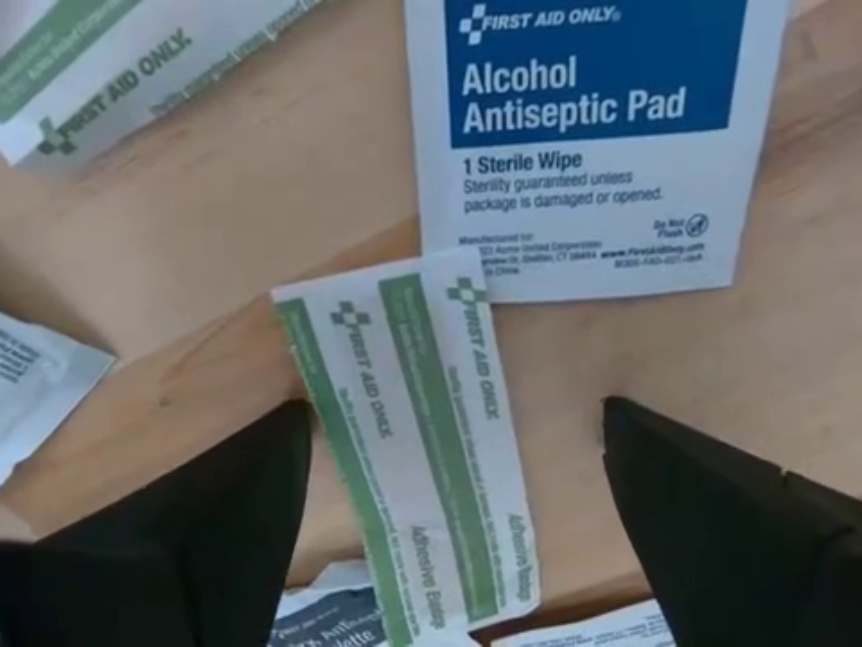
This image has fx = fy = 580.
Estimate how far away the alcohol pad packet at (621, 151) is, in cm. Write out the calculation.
Physical size ≈ 5.1 cm
Edge pixels: (415, 151), (760, 151)
Size in pixels = 760 - 415 = 345 px
Depth = focal length · physical size / size in pixels = 580 · 5.1 / 345 = 8.6 cm
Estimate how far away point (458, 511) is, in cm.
11.7
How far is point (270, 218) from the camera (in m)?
0.090
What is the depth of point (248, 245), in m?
0.093
